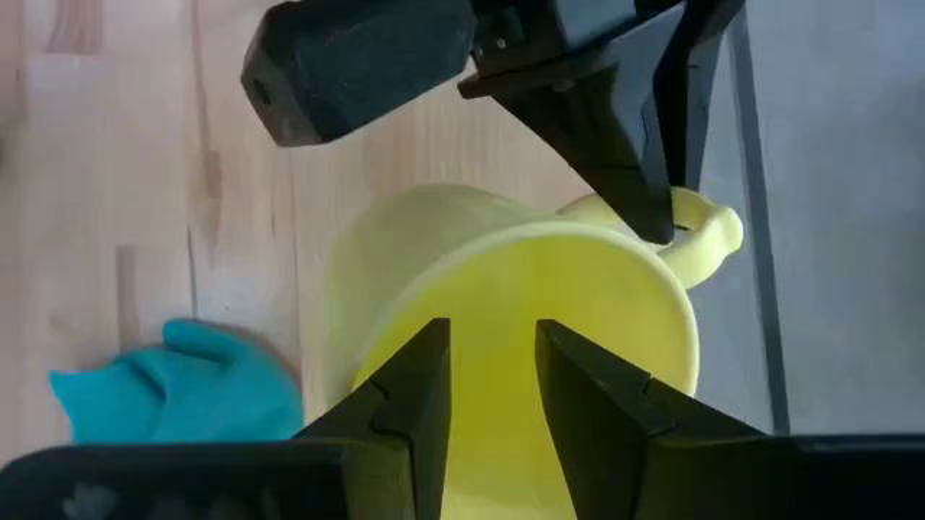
If you read the photo like a line of English text, does the handle come after or before the middle?
Answer: After.
Which side edge of the image, left or right, would the teal cloth at 200,390 reach if pushed sideways along the longest route out?
Answer: Right.
Would a sideways shift to the camera's left take the gripper away from or toward the handle?
Answer: Away from.
